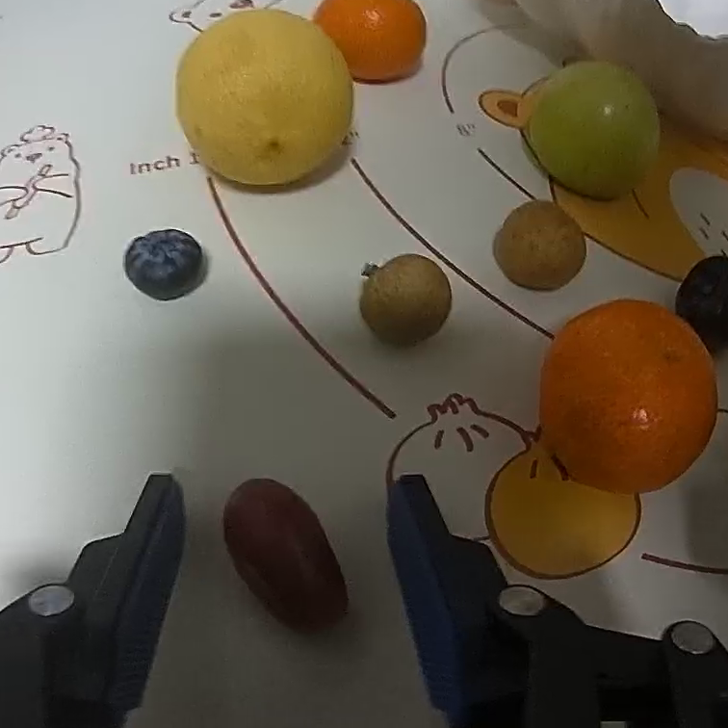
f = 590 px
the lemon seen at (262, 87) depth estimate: 0.148 m
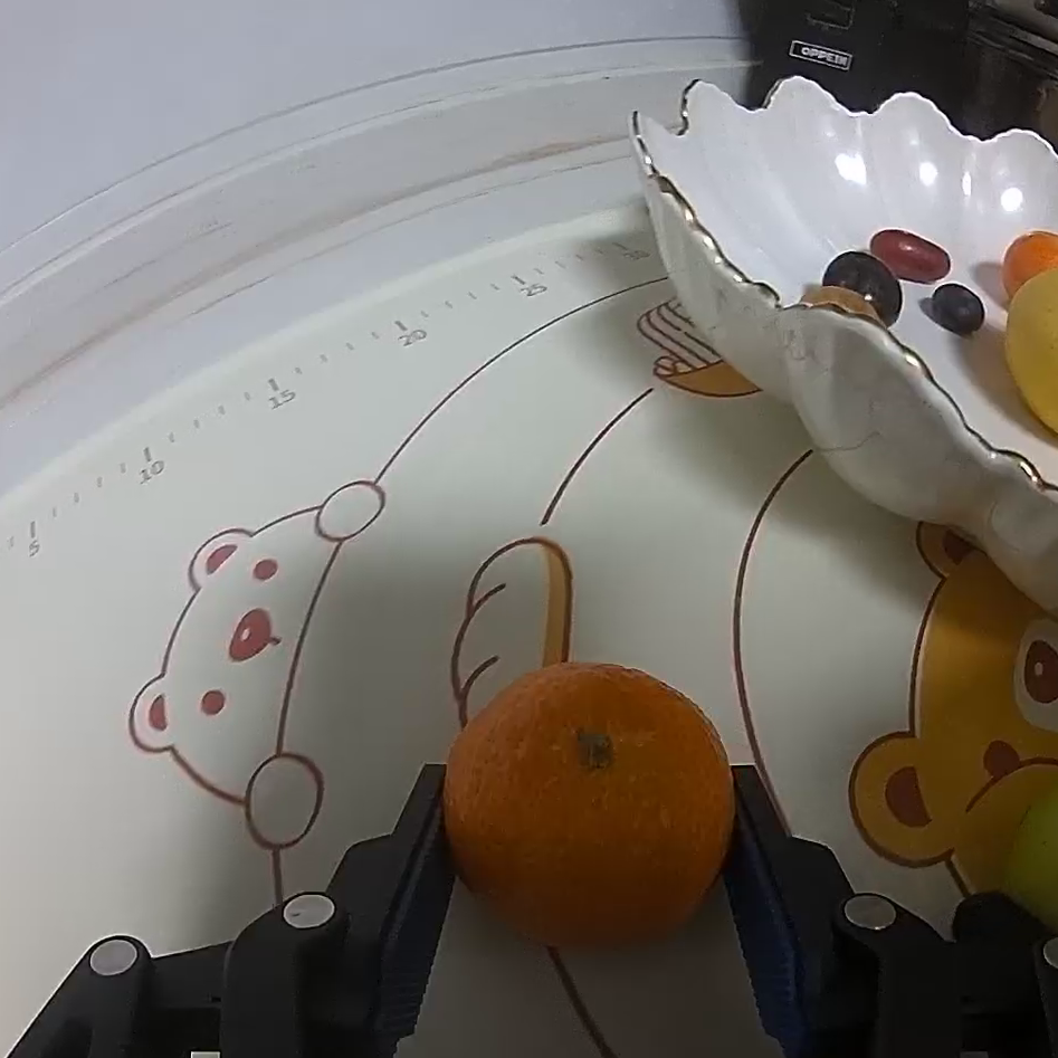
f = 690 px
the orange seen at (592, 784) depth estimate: 0.092 m
